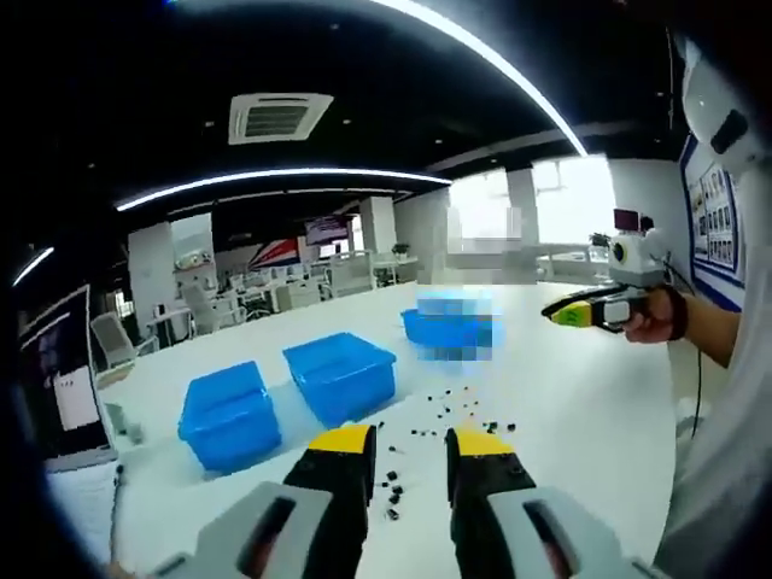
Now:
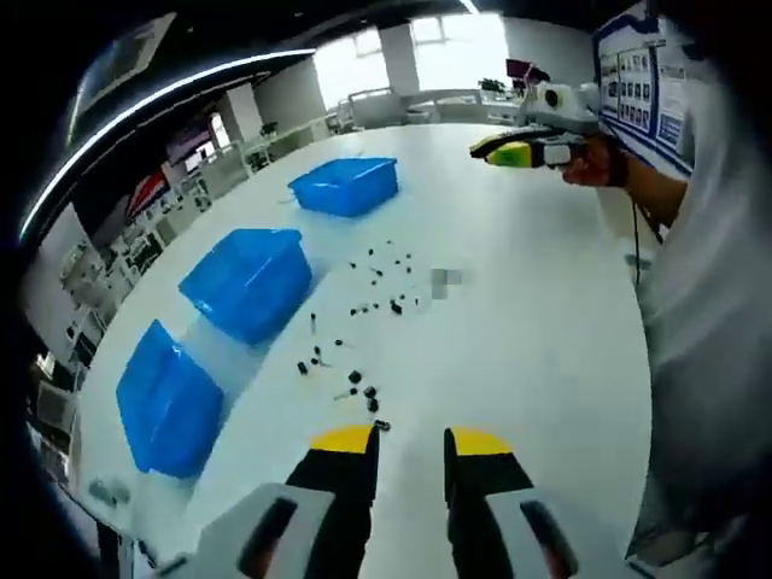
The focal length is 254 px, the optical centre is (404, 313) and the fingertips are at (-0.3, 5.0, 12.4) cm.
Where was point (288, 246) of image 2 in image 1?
[383, 364]
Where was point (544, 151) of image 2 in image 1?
[604, 309]
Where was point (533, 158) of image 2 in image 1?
[594, 317]
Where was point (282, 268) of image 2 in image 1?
[372, 378]
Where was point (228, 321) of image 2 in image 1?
[314, 397]
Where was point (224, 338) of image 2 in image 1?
[306, 409]
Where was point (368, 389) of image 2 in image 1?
[396, 487]
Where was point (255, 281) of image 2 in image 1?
[346, 379]
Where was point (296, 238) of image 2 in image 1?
[391, 360]
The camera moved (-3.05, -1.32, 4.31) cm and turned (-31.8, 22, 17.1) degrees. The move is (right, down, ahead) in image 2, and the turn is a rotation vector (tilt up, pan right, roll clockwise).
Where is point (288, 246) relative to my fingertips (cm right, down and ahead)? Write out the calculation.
Match in image 1: (383, 364)
Lens distortion: too large to triangulate
Depth ≈ 22.4 cm
Right of the camera ≈ -11.3 cm
Down from the camera ≈ -6.5 cm
Offset = (right, down, depth) - fingertips = (-11.3, -6.5, 22.4) - (-0.3, 5.0, 12.4) = (-11.0, -11.5, 10.0) cm
Would closing now pinch that exact spot? no
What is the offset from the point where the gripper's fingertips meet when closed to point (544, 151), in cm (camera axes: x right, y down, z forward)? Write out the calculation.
Match in image 1: (604, 309)
Lens distortion: too large to triangulate
Depth ≈ 18.9 cm
Right of the camera ≈ 14.2 cm
Down from the camera ≈ -16.4 cm
Offset = (right, down, depth) - fingertips = (14.2, -16.4, 18.9) - (-0.3, 5.0, 12.4) = (14.5, -21.4, 6.5) cm
Would closing now pinch that exact spot? no
